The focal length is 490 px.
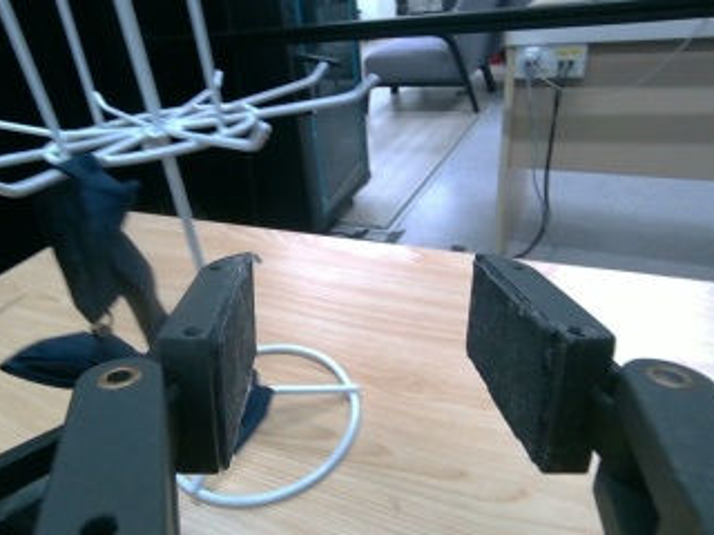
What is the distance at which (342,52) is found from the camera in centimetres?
172.5

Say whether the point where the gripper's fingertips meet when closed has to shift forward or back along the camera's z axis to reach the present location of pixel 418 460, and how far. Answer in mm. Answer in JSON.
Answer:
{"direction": "forward", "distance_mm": 181}

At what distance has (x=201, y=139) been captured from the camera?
0.192m

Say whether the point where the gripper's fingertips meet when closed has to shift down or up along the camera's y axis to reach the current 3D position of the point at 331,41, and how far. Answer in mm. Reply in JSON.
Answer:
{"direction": "up", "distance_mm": 533}

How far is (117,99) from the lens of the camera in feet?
4.423

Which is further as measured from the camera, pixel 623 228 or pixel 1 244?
pixel 623 228

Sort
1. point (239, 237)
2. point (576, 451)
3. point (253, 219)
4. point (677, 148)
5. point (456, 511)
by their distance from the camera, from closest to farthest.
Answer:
1. point (576, 451)
2. point (456, 511)
3. point (239, 237)
4. point (677, 148)
5. point (253, 219)

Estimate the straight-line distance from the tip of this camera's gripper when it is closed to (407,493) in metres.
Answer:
0.205

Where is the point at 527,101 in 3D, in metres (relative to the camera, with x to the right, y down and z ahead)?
(0.471, -0.461, 1.375)

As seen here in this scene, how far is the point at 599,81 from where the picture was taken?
1.291 metres

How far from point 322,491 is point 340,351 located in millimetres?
121

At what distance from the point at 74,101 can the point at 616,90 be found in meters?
1.416

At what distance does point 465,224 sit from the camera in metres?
1.940

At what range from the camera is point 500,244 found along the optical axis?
1.678 metres

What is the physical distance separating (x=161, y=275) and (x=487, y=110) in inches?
121.66

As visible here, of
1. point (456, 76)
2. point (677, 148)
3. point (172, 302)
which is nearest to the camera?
point (172, 302)

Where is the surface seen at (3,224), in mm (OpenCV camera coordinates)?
(-853, -105, 1104)

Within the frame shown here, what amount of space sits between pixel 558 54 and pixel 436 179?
3.529 ft

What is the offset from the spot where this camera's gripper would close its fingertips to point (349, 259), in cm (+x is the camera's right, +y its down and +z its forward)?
(-1.0, -1.6, 38.7)

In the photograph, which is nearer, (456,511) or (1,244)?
(456,511)

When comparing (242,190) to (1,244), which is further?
(242,190)

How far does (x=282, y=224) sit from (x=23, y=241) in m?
0.769

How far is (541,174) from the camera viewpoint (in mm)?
1468

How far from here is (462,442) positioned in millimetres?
303

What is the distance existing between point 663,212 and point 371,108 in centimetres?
223.6

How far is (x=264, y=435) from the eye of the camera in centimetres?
31.5

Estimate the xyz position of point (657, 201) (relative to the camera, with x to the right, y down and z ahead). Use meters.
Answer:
(1.141, -0.251, 1.920)
